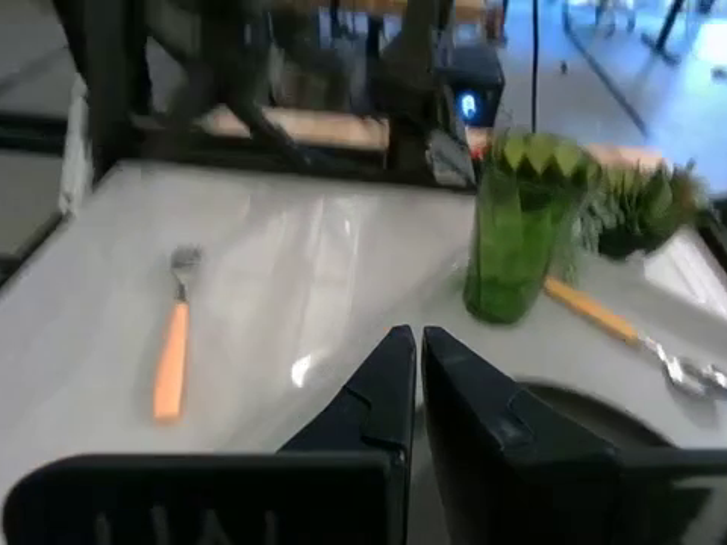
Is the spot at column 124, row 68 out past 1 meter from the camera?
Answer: no
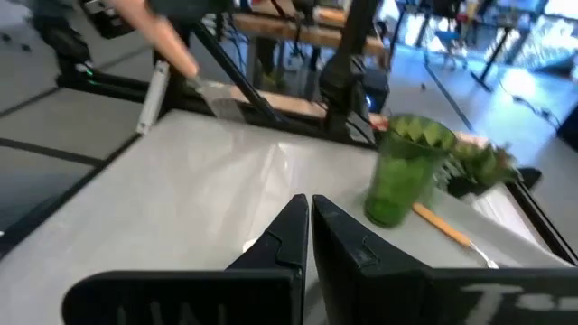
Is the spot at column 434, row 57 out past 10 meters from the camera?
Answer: no
